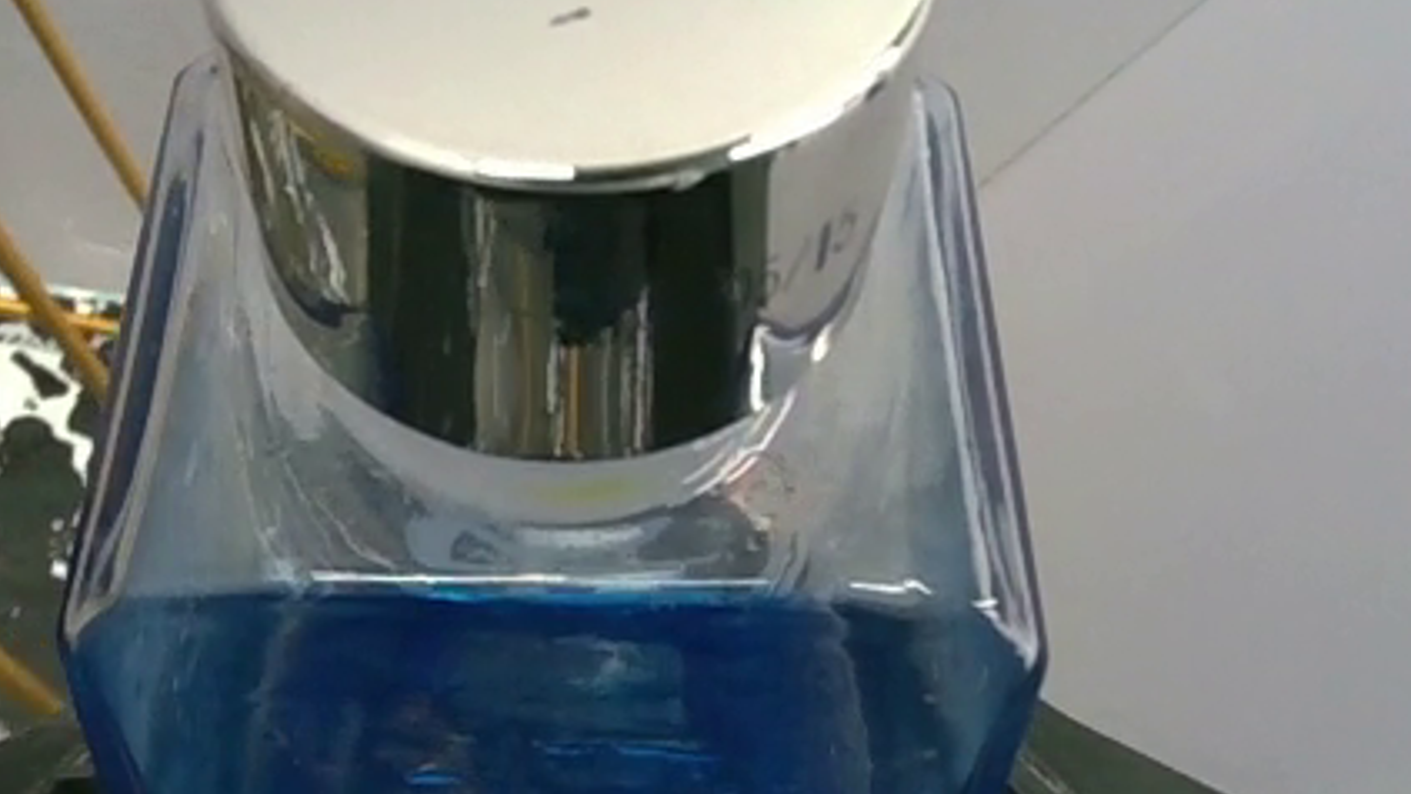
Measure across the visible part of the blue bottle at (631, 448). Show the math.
Physical span ≈ 5.5 cm
Opposite edges: (120, 347), (1026, 527)
Span in pixels = √((1026 − 120)² + (527 − 347)²) = 924 px
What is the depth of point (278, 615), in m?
0.077
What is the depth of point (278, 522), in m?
0.079
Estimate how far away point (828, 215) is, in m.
0.067
